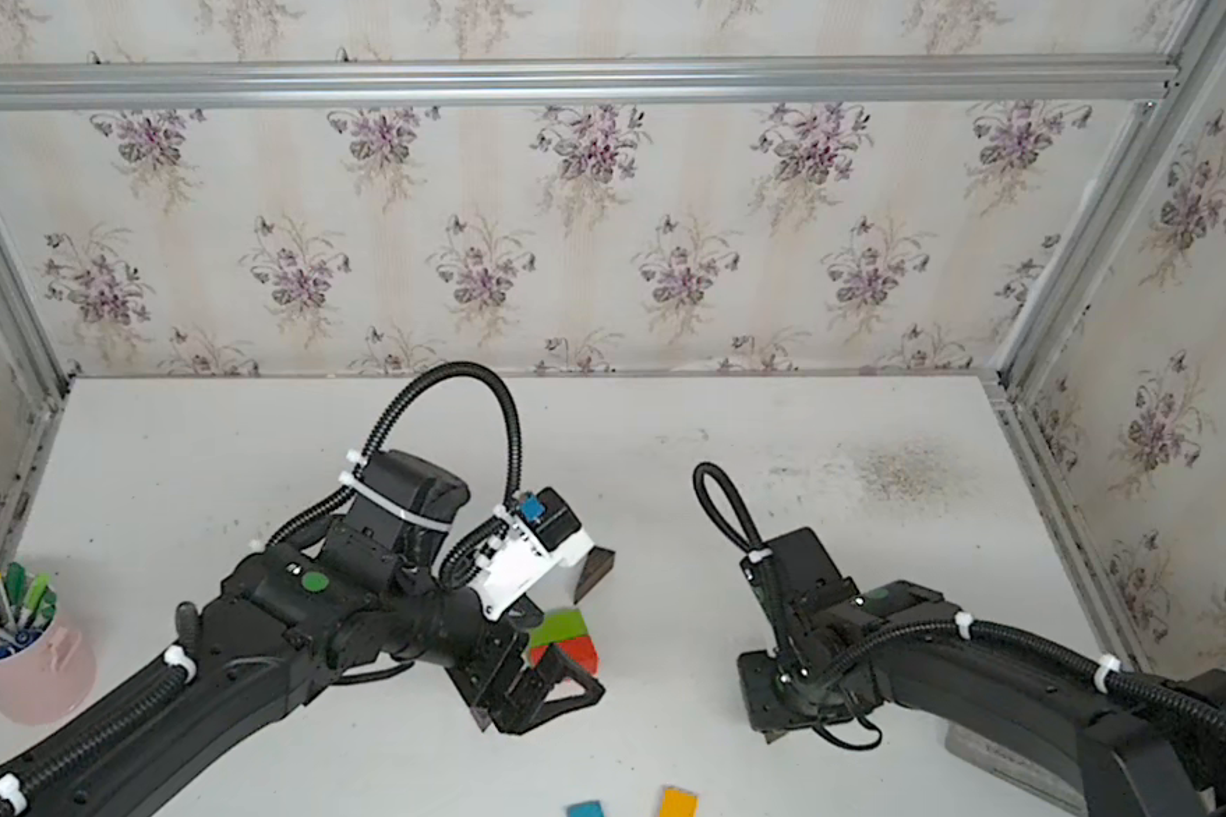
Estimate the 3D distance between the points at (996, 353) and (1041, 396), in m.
0.07
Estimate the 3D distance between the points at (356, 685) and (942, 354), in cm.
90.6
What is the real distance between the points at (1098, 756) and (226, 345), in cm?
100.8
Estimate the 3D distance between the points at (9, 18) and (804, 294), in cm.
86.7
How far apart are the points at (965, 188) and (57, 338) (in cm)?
103.7
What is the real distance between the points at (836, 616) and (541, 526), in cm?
20.8
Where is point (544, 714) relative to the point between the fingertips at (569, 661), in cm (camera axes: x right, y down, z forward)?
-2.1, 2.3, -7.2
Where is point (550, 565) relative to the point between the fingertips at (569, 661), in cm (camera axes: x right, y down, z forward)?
-1.7, -7.8, -7.3
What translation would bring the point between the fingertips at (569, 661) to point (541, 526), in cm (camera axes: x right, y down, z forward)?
-2.4, -10.5, -8.5
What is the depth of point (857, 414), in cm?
123.2
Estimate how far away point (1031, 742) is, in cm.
55.2
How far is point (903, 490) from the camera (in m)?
1.13
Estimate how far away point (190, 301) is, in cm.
117.1
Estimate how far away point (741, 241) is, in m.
1.14
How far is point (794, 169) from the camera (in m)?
1.07
